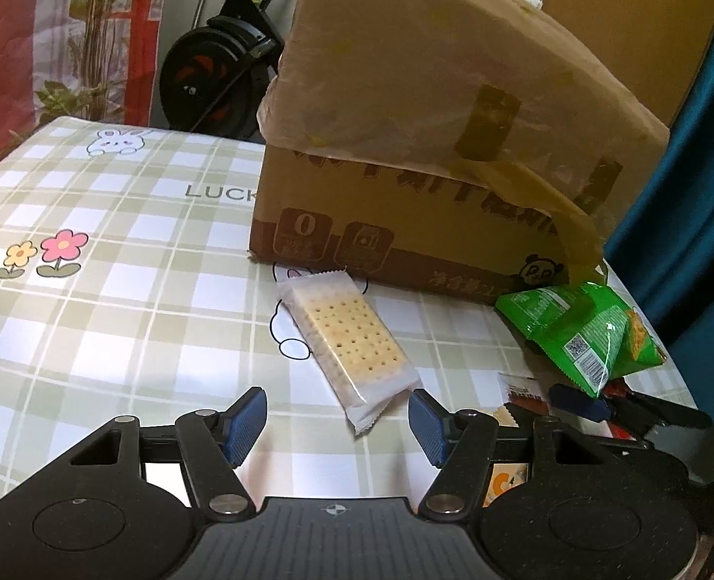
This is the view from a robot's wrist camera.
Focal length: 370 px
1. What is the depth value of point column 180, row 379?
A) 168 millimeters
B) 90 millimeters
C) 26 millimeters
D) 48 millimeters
A
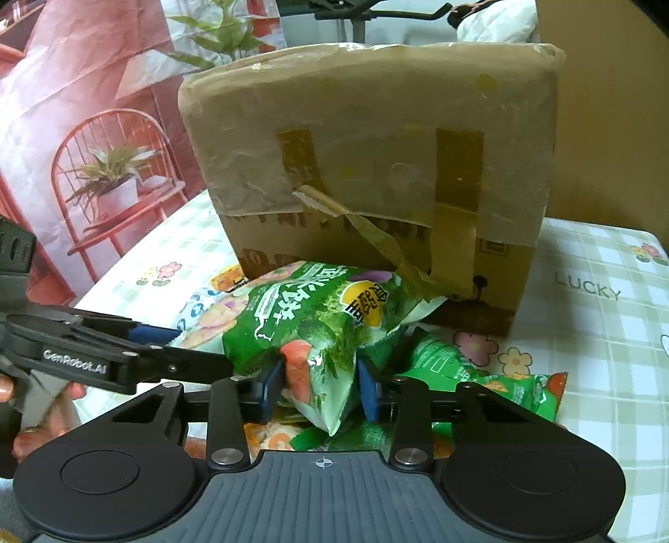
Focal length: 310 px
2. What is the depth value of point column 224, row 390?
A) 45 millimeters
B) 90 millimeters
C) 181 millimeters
B
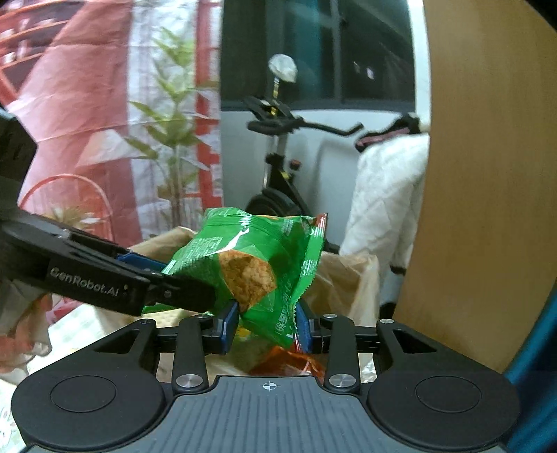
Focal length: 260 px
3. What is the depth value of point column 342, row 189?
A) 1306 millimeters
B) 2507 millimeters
A
